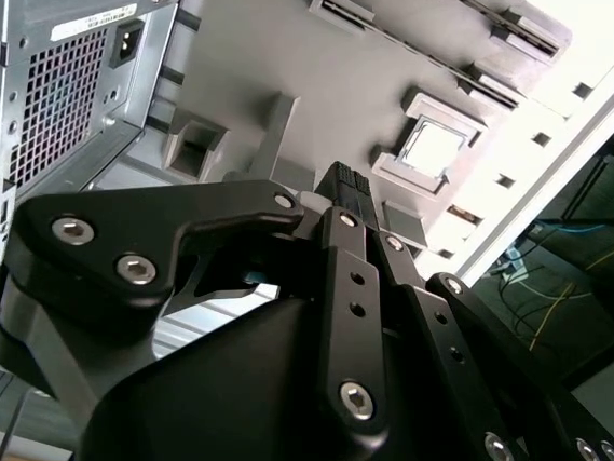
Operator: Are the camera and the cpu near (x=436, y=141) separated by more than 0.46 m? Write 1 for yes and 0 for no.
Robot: 0
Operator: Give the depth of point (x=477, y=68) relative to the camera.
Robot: about 0.272 m
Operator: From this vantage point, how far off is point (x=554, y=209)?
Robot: about 1.262 m
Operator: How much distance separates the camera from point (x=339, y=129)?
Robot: about 0.306 m
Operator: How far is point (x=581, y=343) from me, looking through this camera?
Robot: about 1.558 m
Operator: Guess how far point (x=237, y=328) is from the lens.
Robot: about 0.077 m
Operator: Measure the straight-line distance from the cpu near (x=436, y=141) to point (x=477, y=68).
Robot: about 0.053 m
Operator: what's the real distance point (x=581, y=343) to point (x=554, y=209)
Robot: about 0.633 m
